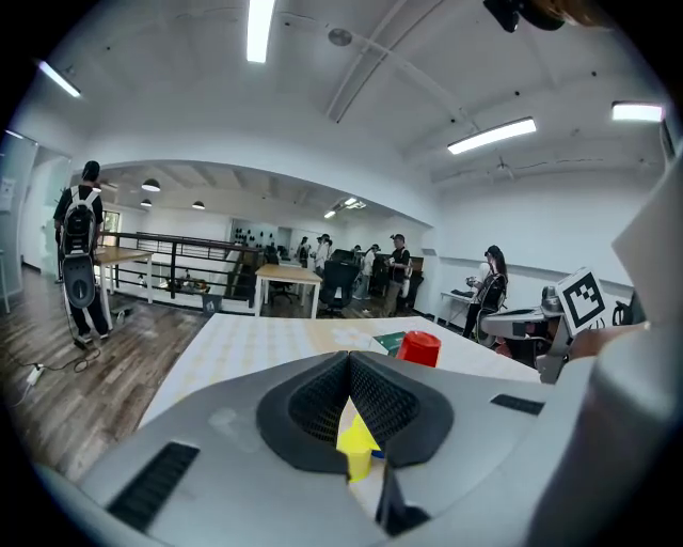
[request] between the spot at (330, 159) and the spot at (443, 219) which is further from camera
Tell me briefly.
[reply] The farther one is the spot at (443, 219).
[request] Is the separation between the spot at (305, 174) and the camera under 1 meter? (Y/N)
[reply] N
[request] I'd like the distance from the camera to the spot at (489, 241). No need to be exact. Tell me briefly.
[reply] Roughly 2.2 meters from the viewpoint.
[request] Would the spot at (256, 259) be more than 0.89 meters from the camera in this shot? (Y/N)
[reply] Y
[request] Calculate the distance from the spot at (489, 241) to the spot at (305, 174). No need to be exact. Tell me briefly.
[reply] 3.2 meters
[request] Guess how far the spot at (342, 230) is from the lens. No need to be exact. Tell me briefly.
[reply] Around 5.5 meters.
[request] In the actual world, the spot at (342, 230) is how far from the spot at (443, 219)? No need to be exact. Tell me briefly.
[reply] Estimated: 3.3 meters.
